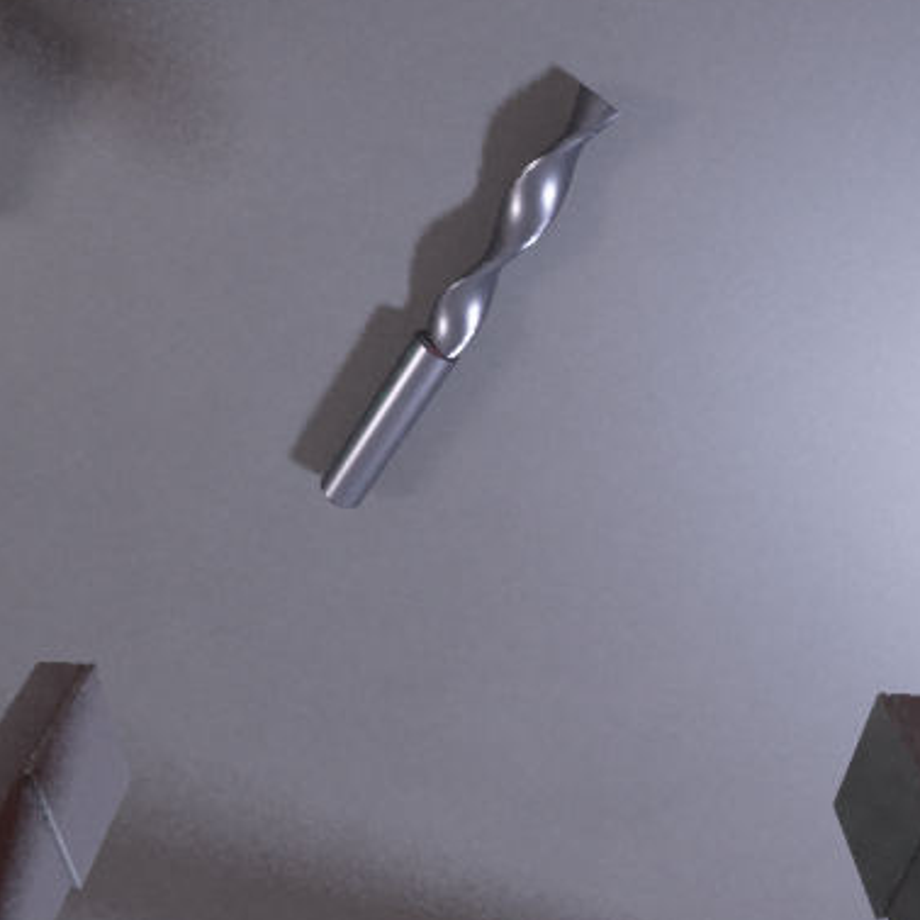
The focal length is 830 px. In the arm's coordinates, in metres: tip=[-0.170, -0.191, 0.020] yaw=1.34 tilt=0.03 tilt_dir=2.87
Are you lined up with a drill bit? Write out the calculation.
Drill bit: pixel (461, 307)
Spot straight below the gripper: (494, 380)
Gap right in the image ≈ -0.008 m
Gap up in the image ≈ 0.022 m
Image right, in the arm's axes = (cos(yaw), sin(yaw)) = (cos(1.34), sin(1.34)) = (0.229, 0.973)
Image up, in the arm's axes = (-sin(yaw), cos(yaw)) = (-0.973, 0.229)
Move = gap right * image right + gap up * image up = -0.008 * (0.229, 0.973) + 0.022 * (-0.973, 0.229) = (-0.023, -0.003) m
Target = tip + move = (-0.170, -0.191) + (-0.023, -0.003) = (-0.193, -0.194) m
Distance to move = sqrt((-0.023)^2 + (-0.003)^2) = 0.023 m
Lined up (within 0.02 m)? 0.023 >= 0.02, so no
